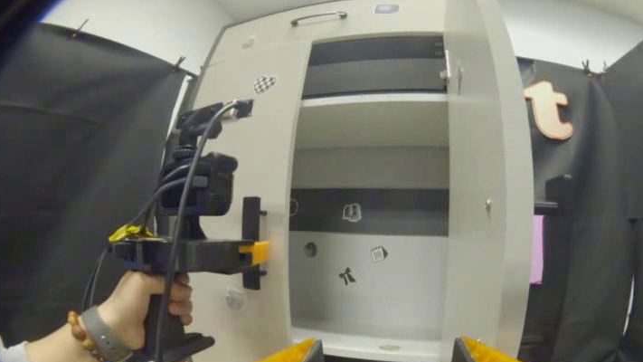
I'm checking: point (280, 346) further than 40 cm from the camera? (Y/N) N
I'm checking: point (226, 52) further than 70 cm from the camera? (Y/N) N
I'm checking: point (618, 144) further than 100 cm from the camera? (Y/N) N
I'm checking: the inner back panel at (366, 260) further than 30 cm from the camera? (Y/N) Y
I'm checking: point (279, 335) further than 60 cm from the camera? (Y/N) N
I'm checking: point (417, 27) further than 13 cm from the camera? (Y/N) Y
